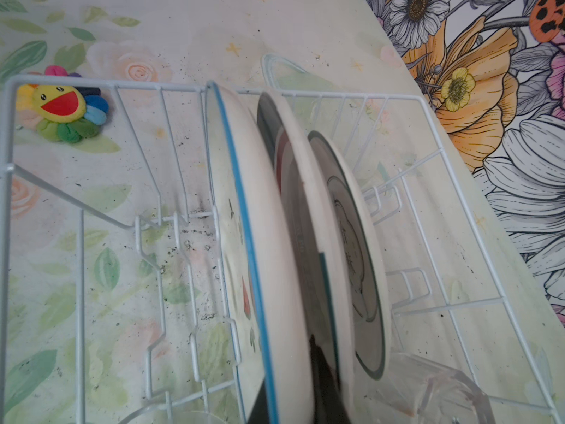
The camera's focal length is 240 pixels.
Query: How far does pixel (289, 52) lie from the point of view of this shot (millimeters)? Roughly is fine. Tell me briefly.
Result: About 396 mm.
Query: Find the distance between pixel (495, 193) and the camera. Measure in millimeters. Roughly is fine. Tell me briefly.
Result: 406 mm from the camera.
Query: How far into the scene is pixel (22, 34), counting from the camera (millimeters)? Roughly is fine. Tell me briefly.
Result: 290 mm, roughly.
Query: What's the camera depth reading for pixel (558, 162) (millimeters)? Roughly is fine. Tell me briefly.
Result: 327 mm or so.
